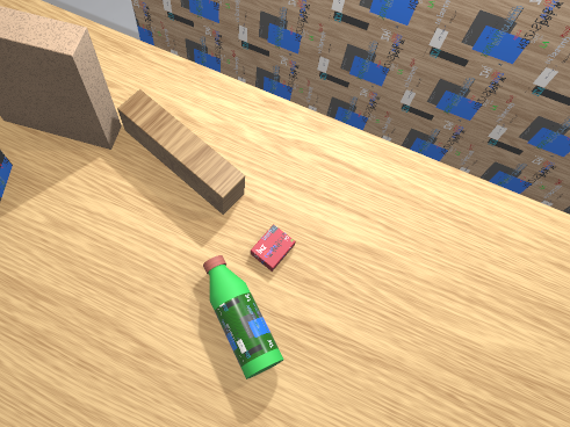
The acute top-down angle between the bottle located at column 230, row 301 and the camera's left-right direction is 62 degrees.
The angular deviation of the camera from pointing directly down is 22 degrees.
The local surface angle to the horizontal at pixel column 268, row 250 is 0 degrees.
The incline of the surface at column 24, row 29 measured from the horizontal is 0 degrees.
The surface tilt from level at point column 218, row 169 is 0 degrees.
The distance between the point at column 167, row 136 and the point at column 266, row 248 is 21 centimeters.
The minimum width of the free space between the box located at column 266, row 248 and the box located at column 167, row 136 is 7 centimeters.
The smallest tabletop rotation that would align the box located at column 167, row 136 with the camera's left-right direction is 40 degrees.
